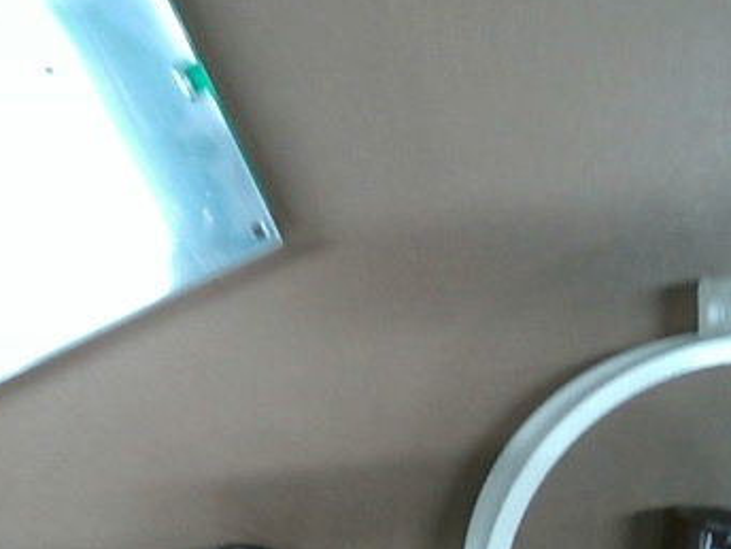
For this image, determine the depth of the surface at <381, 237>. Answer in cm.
26.9
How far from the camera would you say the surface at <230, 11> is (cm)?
26.2
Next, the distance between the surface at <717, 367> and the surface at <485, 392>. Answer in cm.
7.8
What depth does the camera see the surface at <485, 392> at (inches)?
10.8
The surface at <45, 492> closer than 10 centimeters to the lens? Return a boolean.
False
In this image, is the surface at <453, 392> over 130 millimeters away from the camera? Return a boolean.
True
